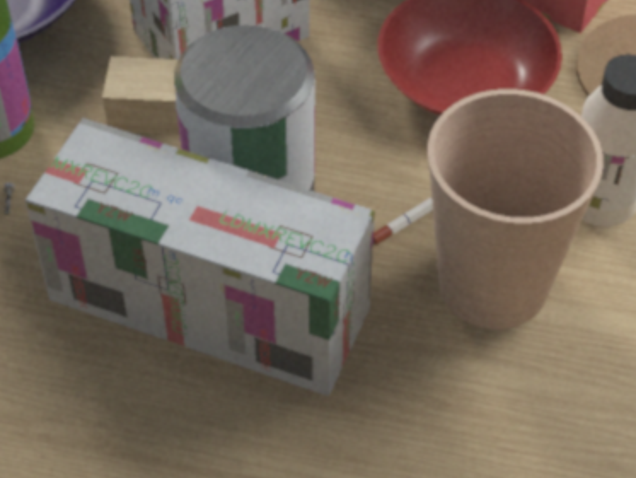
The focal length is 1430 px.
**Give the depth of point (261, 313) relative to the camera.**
Looks like 72.0 centimeters.

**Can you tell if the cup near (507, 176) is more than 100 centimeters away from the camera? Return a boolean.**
false

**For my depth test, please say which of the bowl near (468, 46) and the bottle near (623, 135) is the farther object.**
The bowl sits farther back.

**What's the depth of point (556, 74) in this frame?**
Approximately 86.3 centimeters.

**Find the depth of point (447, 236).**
Maybe 73.1 centimeters.

